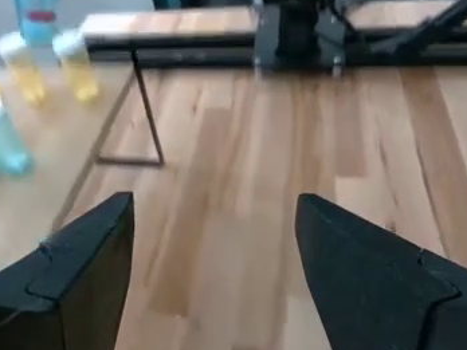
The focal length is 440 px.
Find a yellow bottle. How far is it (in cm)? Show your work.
Location: (12, 47)
Endpoints: (5, 35), (42, 99)
Size in pixels = √((42 - 5)² + (99 - 35)²) = 74 px
Physical size ≈ 6.6 cm
Depth = focal length · physical size / size in pixels = 440 · 6.6 / 74 = 39.2 cm
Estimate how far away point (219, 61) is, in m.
0.646
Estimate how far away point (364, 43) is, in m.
0.601
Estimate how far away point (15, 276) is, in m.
0.064
